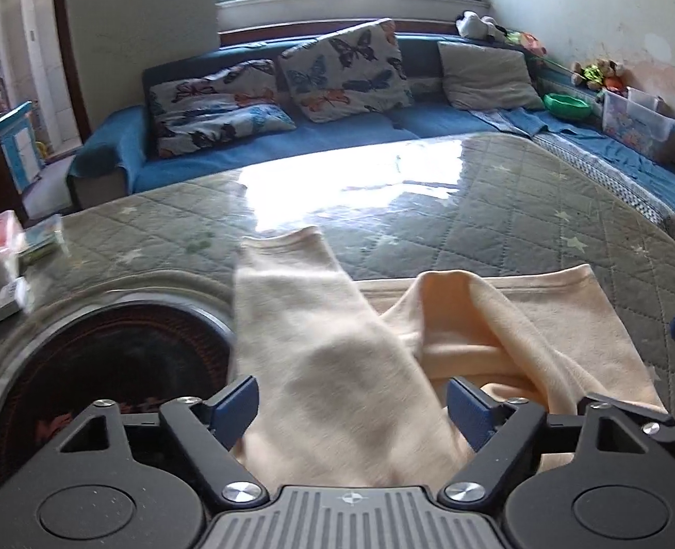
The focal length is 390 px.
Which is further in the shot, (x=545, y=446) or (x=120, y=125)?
(x=120, y=125)

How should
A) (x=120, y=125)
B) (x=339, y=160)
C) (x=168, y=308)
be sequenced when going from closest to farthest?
(x=168, y=308), (x=339, y=160), (x=120, y=125)

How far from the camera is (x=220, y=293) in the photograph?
0.959 feet

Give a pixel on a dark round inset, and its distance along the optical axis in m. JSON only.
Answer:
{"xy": [110, 365], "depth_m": 0.240}

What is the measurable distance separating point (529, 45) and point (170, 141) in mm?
2190

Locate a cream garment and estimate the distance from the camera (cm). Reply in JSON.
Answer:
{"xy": [507, 324], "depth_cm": 20.7}

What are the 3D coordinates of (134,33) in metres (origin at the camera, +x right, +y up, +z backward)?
(-1.011, 1.196, -1.414)

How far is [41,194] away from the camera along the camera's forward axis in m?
2.136

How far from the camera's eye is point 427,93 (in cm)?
190.3

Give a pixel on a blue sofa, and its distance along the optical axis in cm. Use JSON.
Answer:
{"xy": [300, 133], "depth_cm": 149.4}

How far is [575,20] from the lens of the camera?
1.629 m

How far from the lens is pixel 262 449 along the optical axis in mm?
176

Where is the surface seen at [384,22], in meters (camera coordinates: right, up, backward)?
(0.220, 1.265, -1.603)

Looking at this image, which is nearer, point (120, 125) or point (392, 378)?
point (392, 378)

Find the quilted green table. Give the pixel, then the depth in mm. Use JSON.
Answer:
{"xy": [507, 215], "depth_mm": 363}

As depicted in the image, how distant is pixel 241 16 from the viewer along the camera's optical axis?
6.566 ft

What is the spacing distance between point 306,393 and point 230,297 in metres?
0.122

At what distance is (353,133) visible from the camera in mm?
1464

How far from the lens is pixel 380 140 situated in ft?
4.579

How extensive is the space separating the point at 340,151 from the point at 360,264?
0.246 metres

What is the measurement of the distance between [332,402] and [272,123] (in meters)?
1.507
